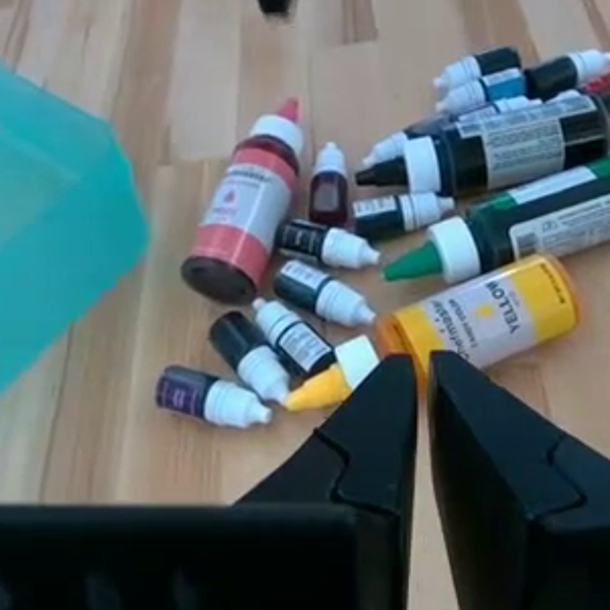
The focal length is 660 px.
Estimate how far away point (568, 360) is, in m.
0.273
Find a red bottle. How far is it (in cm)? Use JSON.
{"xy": [222, 271], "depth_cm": 28.7}
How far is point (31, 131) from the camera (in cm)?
35.8
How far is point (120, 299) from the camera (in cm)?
32.0
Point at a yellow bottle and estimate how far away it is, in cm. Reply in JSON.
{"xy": [511, 308], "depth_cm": 25.3}
